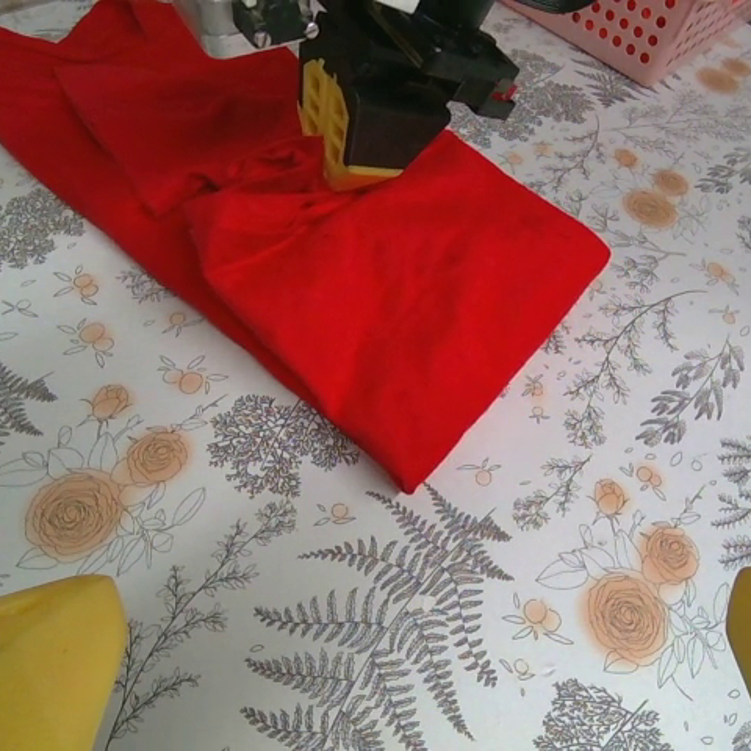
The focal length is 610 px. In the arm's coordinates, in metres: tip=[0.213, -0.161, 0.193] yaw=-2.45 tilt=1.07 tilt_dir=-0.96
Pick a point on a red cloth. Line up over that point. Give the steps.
Red cloth: at (396, 301)
Spot straight below the gripper: (363, 723)
Error right in the picture ≈ 0.009 m
Error up in the picture ≈ 0.198 m
Picture right, in the arm's axes = (cos(yaw), sin(yaw)) = (cos(-2.45), sin(-2.45)) = (-0.770, -0.638)
Picture up, in the arm's axes = (-sin(yaw), cos(yaw)) = (0.638, -0.770)
Move = error right × picture right + error up × picture up = 0.009 × (-0.770, -0.638) + 0.198 × (0.638, -0.770) = (0.119, -0.158) m
Target = tip + move = (0.213, -0.161) + (0.119, -0.158) = (0.332, -0.319) m
Length of the move = √(0.119² + (-0.158)²) = 0.198 m
Lined up to begin with (within 0.02 m)? 0.198 ≥ 0.02, so no
